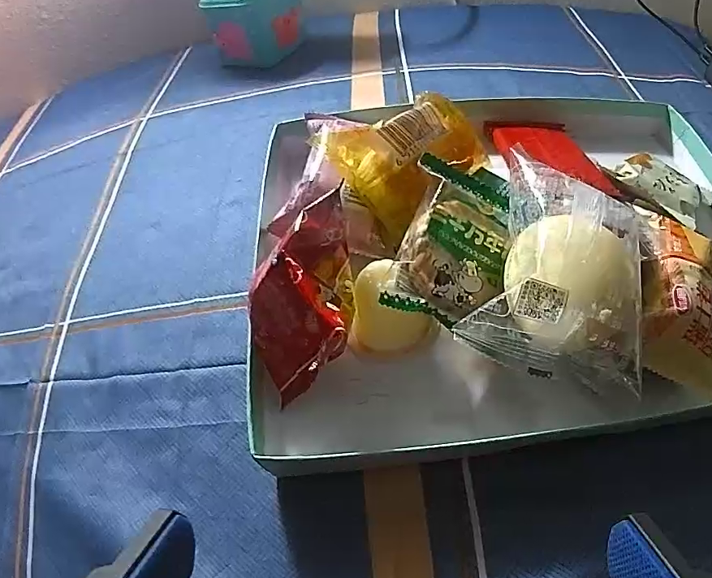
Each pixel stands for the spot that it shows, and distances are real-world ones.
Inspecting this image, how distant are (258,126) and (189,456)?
26.1 centimetres

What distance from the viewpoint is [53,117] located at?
1.605 feet

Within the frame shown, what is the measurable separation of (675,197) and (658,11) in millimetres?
416

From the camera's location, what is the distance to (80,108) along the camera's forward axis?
0.483 meters

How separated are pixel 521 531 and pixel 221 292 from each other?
8.02 inches

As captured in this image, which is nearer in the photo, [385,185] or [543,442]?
[543,442]

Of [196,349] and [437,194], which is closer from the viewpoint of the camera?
[437,194]

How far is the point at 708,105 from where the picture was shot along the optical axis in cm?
35.4

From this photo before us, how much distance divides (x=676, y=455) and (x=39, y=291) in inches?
16.13

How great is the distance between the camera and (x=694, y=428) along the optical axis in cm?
19.5

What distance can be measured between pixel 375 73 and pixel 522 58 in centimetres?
13.4

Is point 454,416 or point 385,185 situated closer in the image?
point 454,416

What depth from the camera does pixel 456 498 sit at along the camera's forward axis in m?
0.196

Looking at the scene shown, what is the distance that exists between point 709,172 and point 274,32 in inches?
14.94

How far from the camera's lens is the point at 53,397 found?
257 millimetres

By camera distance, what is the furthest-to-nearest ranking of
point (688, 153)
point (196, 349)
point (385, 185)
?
point (688, 153) → point (196, 349) → point (385, 185)

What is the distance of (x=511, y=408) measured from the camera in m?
0.217

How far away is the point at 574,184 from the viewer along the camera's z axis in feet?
0.674

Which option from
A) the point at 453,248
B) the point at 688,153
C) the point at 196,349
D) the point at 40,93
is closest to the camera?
the point at 453,248

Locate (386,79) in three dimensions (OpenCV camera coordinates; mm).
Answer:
(23, -179, 397)

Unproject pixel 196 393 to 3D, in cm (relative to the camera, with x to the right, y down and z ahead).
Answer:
(-8.3, 5.2, 24.6)

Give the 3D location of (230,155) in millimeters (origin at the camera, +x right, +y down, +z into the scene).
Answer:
(-95, -102, 362)

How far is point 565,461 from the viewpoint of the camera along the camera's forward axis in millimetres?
198
